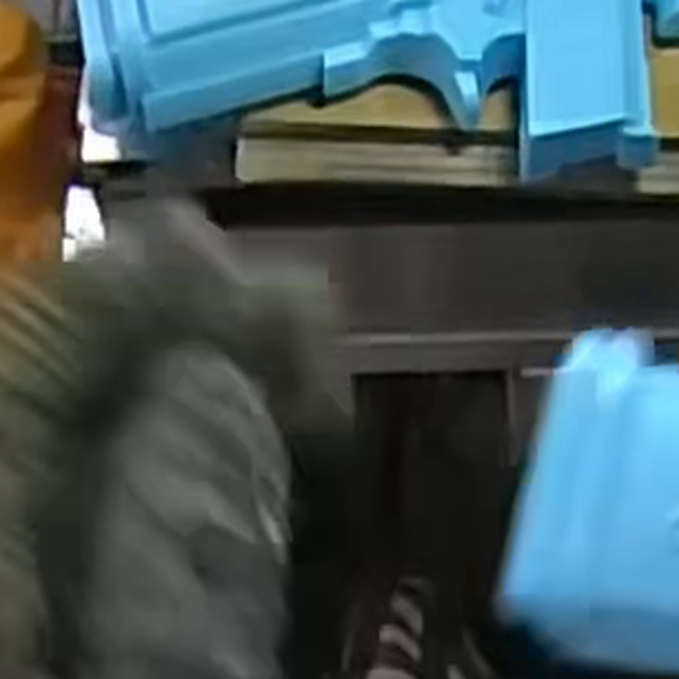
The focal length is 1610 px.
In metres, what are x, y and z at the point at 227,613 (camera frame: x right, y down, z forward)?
(-0.014, 0.035, 0.209)

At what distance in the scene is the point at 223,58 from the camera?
0.965ft

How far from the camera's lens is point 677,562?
216mm

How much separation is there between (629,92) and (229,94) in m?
0.073

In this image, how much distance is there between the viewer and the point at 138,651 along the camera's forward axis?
0.206m

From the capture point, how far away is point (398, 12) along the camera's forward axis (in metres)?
0.296

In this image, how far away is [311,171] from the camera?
30.5 centimetres

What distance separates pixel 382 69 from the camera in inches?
11.77

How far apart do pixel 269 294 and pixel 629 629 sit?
0.074 m

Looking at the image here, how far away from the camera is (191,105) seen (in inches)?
11.67

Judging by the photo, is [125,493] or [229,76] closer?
[125,493]

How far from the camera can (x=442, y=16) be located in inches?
11.59

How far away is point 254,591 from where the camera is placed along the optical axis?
0.212 meters

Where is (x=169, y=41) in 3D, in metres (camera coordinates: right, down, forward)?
(-0.030, -0.054, 0.291)

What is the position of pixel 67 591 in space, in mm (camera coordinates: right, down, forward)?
(-36, 33, 217)

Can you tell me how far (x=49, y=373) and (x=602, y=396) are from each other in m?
0.075

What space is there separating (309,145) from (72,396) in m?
0.104

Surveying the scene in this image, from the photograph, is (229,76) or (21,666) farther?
(229,76)

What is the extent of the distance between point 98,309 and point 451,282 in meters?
0.425
